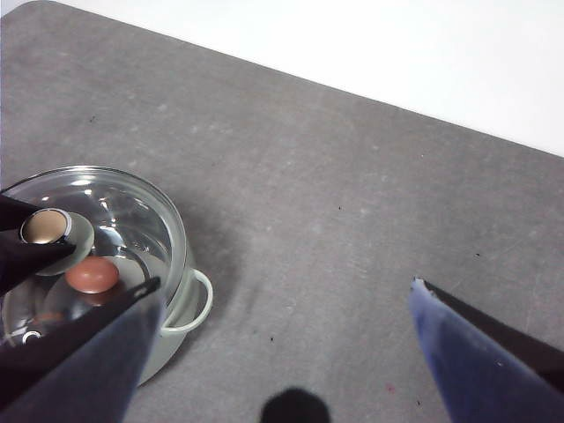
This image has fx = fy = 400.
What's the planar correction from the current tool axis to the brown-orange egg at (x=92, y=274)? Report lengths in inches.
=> 8.6 inches to the left; 6.1 inches down
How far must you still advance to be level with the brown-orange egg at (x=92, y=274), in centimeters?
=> 27.5 centimeters
